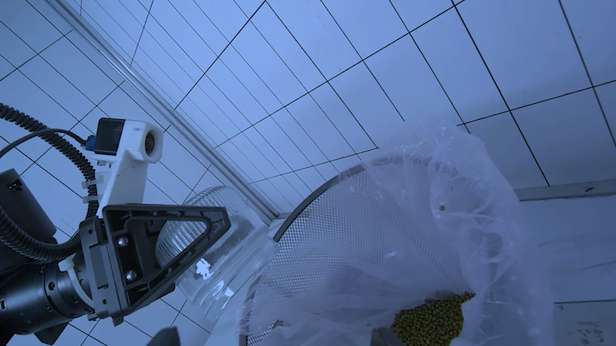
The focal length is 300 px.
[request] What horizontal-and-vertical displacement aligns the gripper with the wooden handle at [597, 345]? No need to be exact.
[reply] right by 34 centimetres, down by 20 centimetres
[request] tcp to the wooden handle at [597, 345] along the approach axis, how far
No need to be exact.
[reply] 14 centimetres
